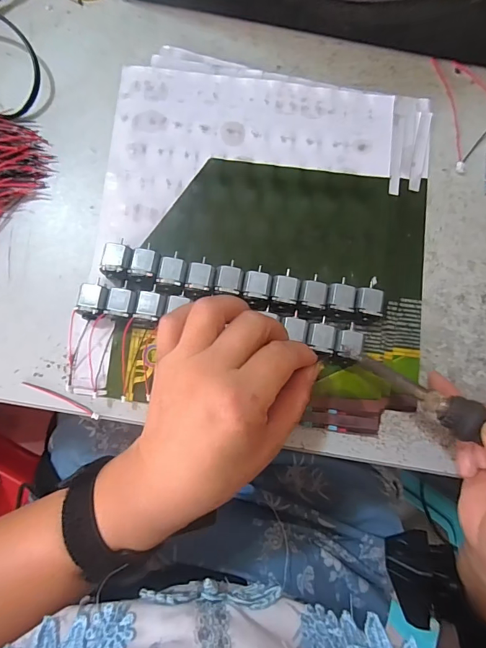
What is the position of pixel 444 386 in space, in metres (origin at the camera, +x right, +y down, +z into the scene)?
(0.139, 0.043, 0.269)

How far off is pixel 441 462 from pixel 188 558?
0.212m

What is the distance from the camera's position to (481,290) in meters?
0.293

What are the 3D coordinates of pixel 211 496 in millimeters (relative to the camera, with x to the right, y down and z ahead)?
(-17, 91, 205)

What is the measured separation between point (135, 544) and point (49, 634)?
5.0 cm

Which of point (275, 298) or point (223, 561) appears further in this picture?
point (223, 561)

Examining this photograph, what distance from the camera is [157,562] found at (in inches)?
12.35

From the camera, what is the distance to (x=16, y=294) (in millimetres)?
278

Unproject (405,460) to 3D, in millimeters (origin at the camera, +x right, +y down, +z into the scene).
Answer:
(113, 95, 273)

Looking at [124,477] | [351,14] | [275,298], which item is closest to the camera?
[124,477]

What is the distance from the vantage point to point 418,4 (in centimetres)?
27.9

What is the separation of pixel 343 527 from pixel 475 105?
0.404 metres

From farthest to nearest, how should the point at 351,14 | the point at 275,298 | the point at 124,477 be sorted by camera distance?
1. the point at 351,14
2. the point at 275,298
3. the point at 124,477

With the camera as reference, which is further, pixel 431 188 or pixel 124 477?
pixel 431 188

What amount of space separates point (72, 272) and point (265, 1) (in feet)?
0.828

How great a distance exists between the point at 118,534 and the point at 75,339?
12.6cm

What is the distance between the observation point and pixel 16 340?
0.900 feet

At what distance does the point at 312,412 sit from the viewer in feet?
0.893

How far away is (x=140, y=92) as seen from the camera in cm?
29.8

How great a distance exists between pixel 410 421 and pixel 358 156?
200 millimetres

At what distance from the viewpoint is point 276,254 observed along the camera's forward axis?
0.283 meters

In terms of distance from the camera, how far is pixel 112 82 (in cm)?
30.0
